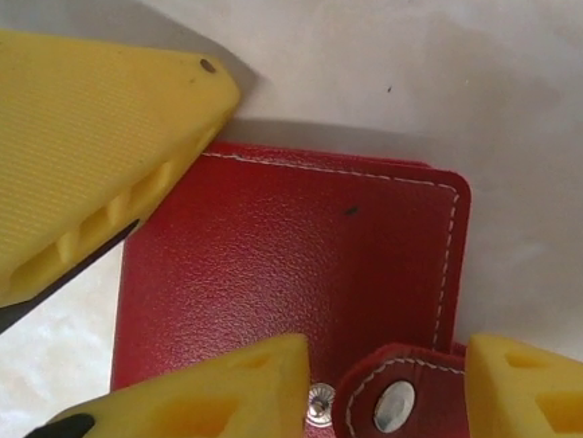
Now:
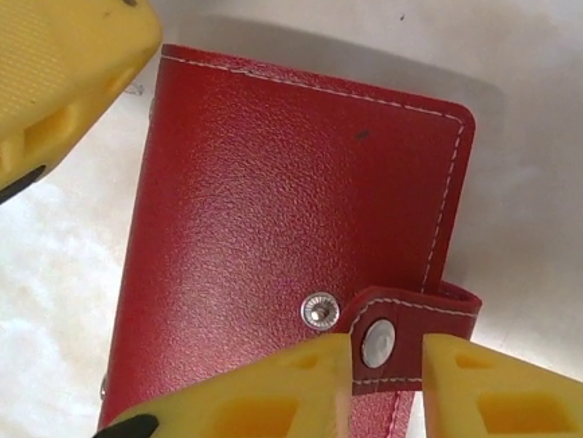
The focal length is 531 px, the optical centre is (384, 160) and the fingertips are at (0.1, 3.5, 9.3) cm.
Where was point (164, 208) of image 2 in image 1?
[153, 299]
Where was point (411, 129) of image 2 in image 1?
[403, 202]
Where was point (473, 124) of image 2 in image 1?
[468, 192]
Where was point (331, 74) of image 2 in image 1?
[317, 150]
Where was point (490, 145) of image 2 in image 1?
[490, 219]
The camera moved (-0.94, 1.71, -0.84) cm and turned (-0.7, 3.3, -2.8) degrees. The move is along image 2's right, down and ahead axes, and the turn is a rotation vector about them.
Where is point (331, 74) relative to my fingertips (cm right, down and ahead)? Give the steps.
Same point in image 1: (317, 150)
Lens distortion: small
With the camera's turn undone = (317, 150) rotated by (0.7, -3.3, 2.8) degrees = (286, 139)
Disparity in y = 139 - 74 = 65 px
Pixels from centre = 139 - 160 = -21 px
Depth = (focal length * move down - pixels from centre * move ahead) / disparity = (531 * 1.71 - (-21) * (-0.84)) / 65 = (908.01 - 17.64) / 65 = 890.37 / 65 = 13.7 cm
Right of the camera = (x - centre x) * depth / focal length = (331 - 384) * 13.7 / 531 = -1.4 cm
Down from the camera = (y - centre y) * depth / focal length = (74 - 160) * 13.7 / 531 = -2.2 cm
From the fingertips = (right, down, depth) - fingertips = (-1.4, -2.2, 13.7) - (0.1, 3.5, 9.3) = (-1.5, -5.7, 4.4) cm
Between the fingers? no
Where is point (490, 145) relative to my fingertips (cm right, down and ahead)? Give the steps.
Same point in image 1: (490, 219)
Lens distortion: small
With the camera's turn undone = (490, 219) rotated by (0.7, -3.3, 2.8) degrees = (456, 216)
Disparity in y = 216 - 145 = 71 px
Pixels from centre = 216 - 160 = 56 px
Depth = (focal length * move down - pixels from centre * move ahead) / disparity = (531 * 1.71 - 56 * (-0.84)) / 71 = (908.01 - (-47.04)) / 71 = 955.05 / 71 = 13.5 cm
Right of the camera = (x - centre x) * depth / focal length = (490 - 384) * 13.5 / 531 = 2.7 cm
Down from the camera = (y - centre y) * depth / focal length = (145 - 160) * 13.5 / 531 = -0.4 cm
From the fingertips = (right, down, depth) - fingertips = (2.7, -0.4, 13.5) - (0.1, 3.5, 9.3) = (2.6, -3.9, 4.2) cm
Between the fingers? no
